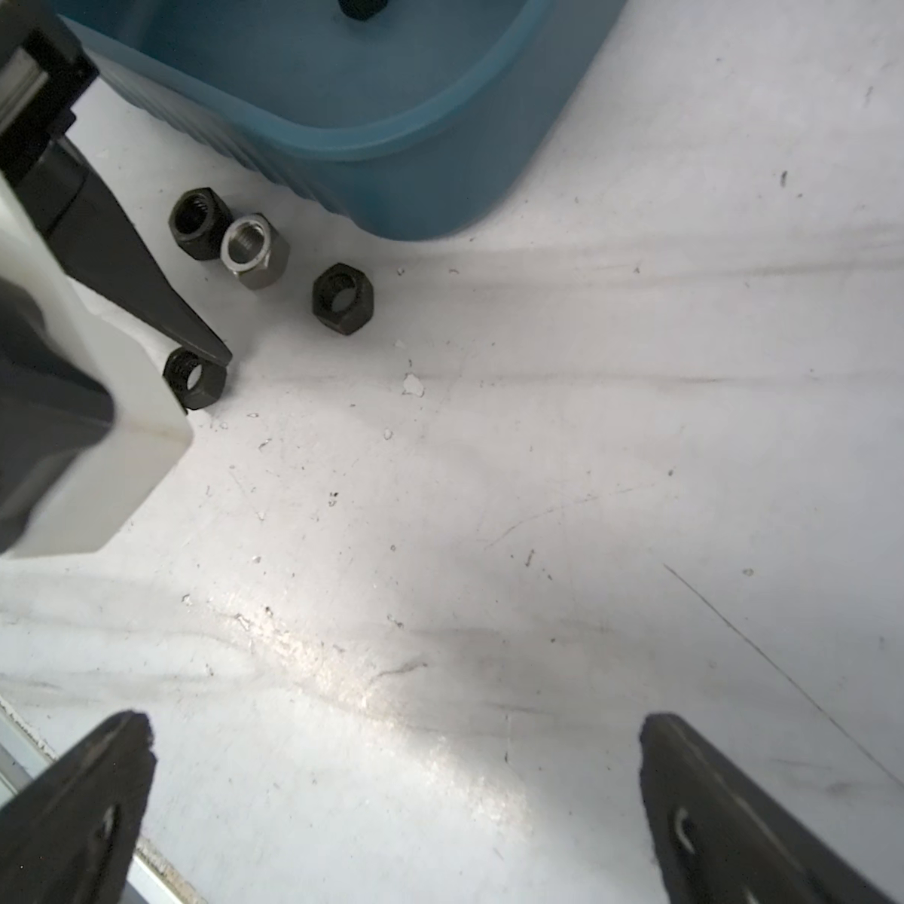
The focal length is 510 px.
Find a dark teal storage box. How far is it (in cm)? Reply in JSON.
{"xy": [316, 92], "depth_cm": 21.7}
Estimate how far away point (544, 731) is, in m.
0.15
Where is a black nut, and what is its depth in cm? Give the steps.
Position in the image: (341, 287)
Edges: (322, 274), (365, 324)
Span in the image = sqrt((365 - 322)^2 + (324 - 274)^2) = 66 px
Actual span ≈ 2.4 cm
Depth = focal length * actual span / span in the image = 510 * 2.4 / 66 = 18.5 cm
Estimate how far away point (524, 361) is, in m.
0.17
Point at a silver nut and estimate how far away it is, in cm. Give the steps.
Position in the image: (256, 249)
Edges: (230, 225), (277, 279)
Span in the image = sqrt((277 - 230)^2 + (279 - 225)^2) = 72 px
Actual span ≈ 2.8 cm
Depth = focal length * actual span / span in the image = 510 * 2.8 / 72 = 19.8 cm
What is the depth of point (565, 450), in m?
0.16
